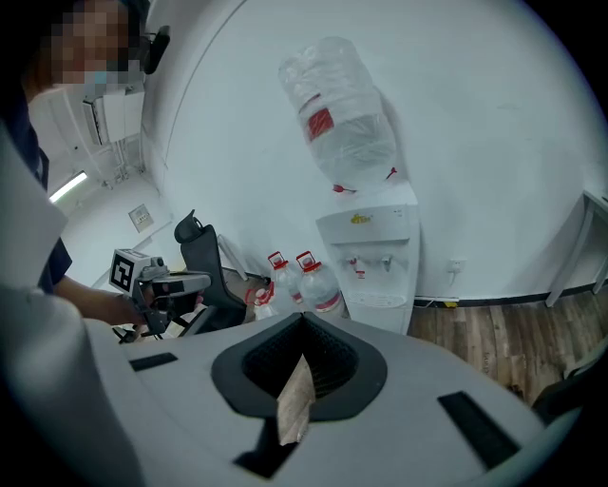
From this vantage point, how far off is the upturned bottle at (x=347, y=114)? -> 27.8 centimeters
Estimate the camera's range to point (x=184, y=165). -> 123.1 centimeters
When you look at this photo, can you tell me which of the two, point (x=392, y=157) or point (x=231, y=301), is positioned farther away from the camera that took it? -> point (x=231, y=301)
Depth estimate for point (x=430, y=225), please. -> 52.3 centimeters
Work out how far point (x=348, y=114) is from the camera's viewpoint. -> 27.7 centimeters
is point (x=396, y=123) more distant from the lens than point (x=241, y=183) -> no
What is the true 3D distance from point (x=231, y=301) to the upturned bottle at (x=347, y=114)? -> 103.6 centimeters
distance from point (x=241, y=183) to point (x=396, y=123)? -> 98.2 centimeters
